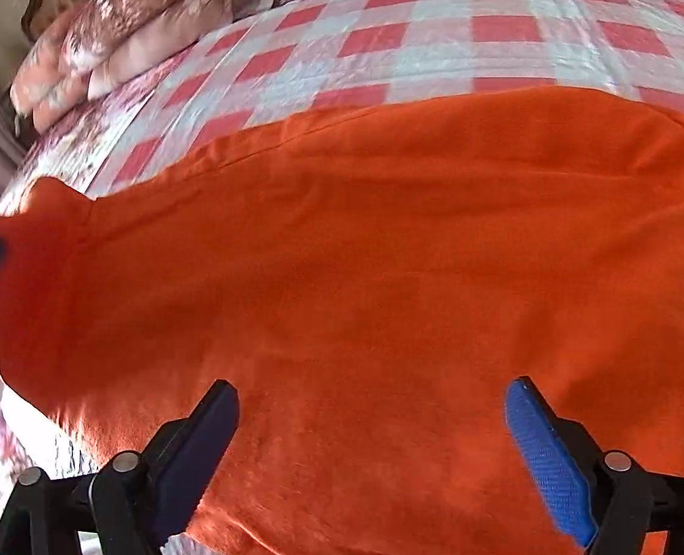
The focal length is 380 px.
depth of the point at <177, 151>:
0.296 metres.
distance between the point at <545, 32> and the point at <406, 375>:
0.276 metres.
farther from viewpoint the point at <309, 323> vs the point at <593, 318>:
The point at <309, 323>.
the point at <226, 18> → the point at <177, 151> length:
0.852 metres.
